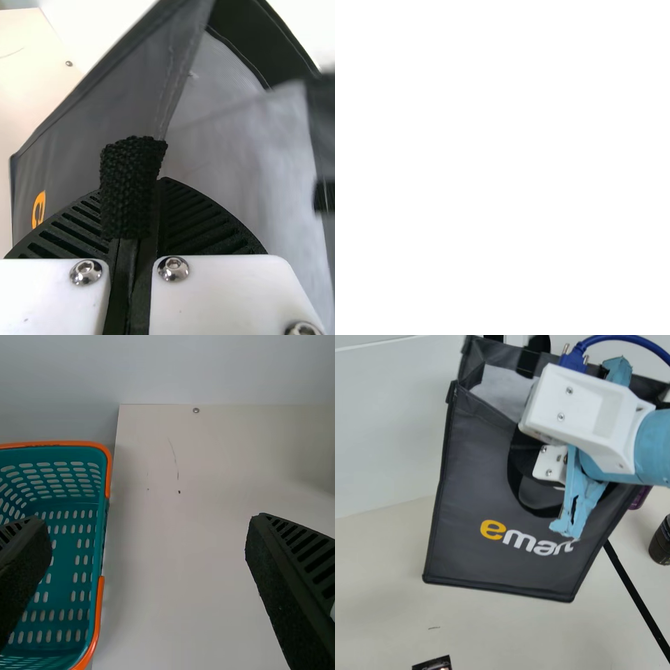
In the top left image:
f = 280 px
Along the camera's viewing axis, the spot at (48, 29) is 644 mm out.
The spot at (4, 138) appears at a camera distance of 502 mm.
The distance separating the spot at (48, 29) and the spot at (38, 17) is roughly 38 mm.
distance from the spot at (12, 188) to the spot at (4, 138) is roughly 100 mm
